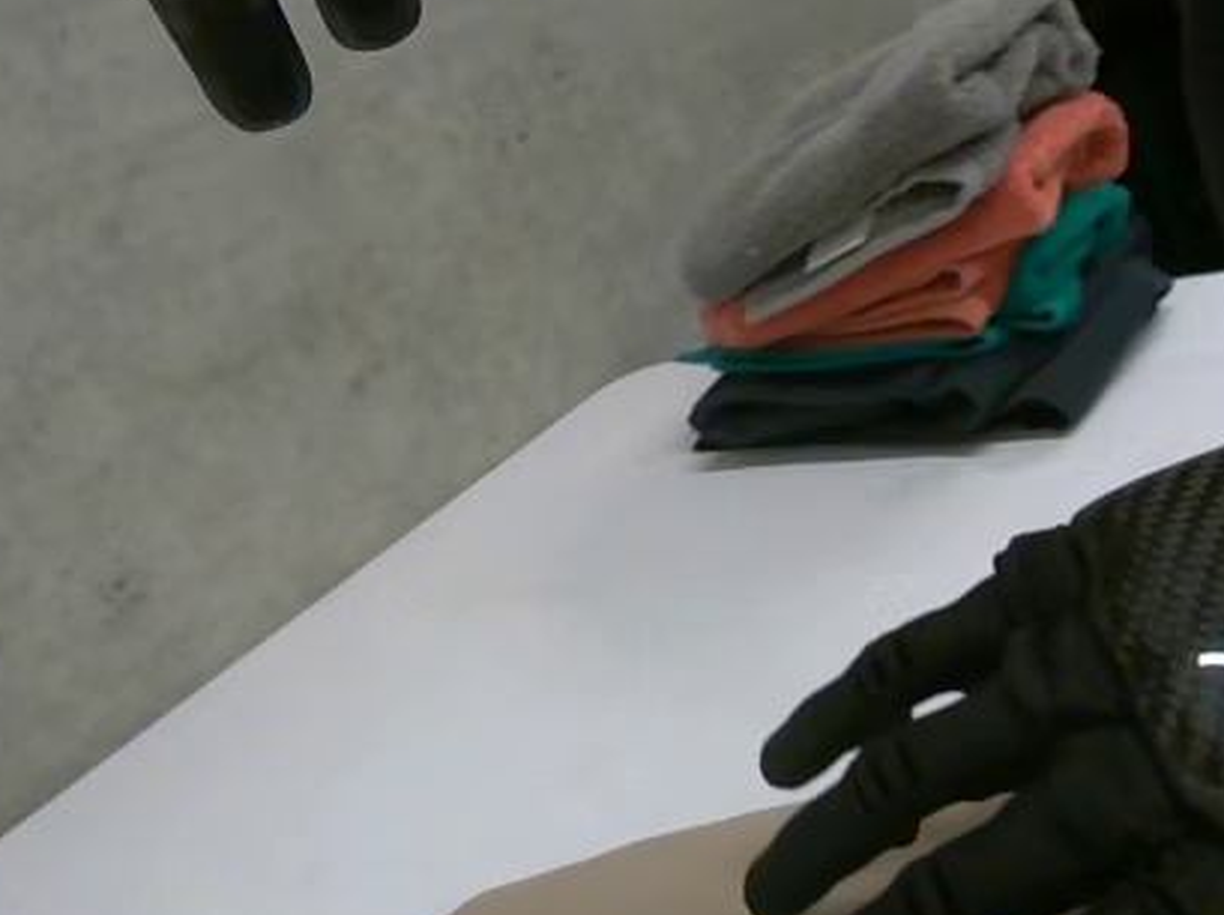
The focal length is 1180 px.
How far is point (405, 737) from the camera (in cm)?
53.2
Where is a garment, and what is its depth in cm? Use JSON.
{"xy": [998, 52], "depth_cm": 54.0}
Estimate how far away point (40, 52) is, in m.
0.653
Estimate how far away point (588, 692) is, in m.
0.506
